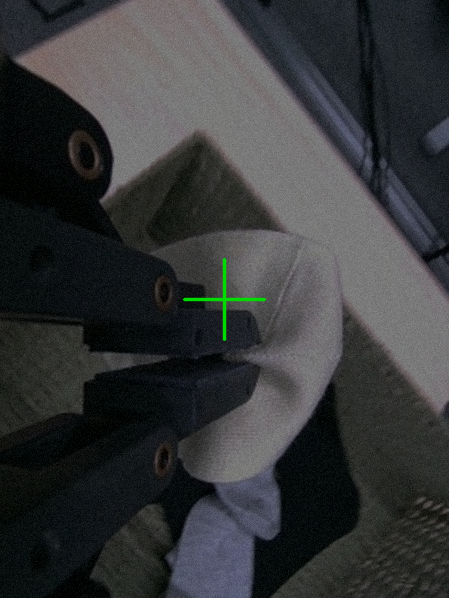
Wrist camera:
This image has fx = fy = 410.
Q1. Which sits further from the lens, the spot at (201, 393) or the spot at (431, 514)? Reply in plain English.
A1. Of the spot at (431, 514) and the spot at (201, 393), the more remote from the camera is the spot at (431, 514).

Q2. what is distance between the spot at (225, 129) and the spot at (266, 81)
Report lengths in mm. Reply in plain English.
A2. Between the spot at (225, 129) and the spot at (266, 81), the distance is 77 mm.

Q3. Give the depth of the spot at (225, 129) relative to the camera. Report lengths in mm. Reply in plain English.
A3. In this image, the depth of the spot at (225, 129) is roughly 417 mm.

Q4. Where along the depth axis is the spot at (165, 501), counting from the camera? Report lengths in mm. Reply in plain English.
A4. From where the picture was taken, the spot at (165, 501) is about 322 mm away.

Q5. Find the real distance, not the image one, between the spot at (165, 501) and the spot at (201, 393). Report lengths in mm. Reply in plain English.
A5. The 3D distance between the spot at (165, 501) and the spot at (201, 393) comes to 284 mm.

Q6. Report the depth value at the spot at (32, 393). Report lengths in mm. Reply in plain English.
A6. The spot at (32, 393) appears at a camera distance of 323 mm.

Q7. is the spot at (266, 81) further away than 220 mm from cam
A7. Yes.

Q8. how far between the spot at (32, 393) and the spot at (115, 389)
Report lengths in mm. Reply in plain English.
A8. The spot at (32, 393) and the spot at (115, 389) are 278 mm apart.

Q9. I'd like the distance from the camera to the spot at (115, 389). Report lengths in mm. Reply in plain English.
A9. The spot at (115, 389) sits 86 mm from the camera.

